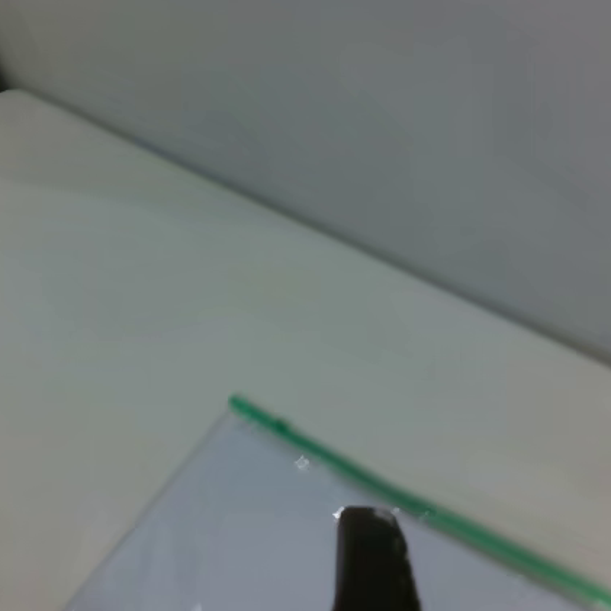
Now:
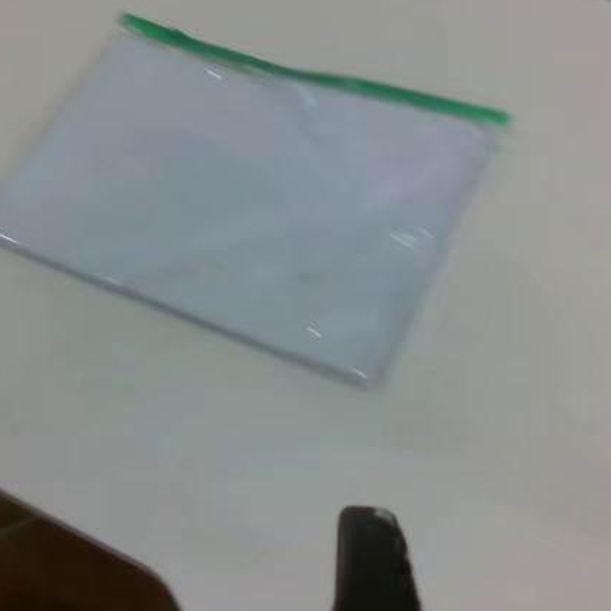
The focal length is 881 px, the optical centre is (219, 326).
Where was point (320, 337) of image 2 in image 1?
out of view
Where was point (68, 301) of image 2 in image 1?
out of view
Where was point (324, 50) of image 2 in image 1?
[434, 475]
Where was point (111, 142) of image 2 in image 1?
[197, 550]
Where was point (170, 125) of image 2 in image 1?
[259, 540]
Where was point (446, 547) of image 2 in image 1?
out of view
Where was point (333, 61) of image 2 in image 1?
[441, 492]
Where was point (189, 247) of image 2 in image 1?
out of view
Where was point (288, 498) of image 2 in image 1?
out of view
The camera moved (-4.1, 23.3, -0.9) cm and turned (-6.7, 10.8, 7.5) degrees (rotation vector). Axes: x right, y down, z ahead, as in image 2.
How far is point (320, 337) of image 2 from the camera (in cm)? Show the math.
Match in image 1: out of view, so can't triangulate
Depth: about 56.8 cm
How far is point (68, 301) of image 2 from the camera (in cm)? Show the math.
Match in image 1: out of view, so can't triangulate
Depth: about 59.4 cm
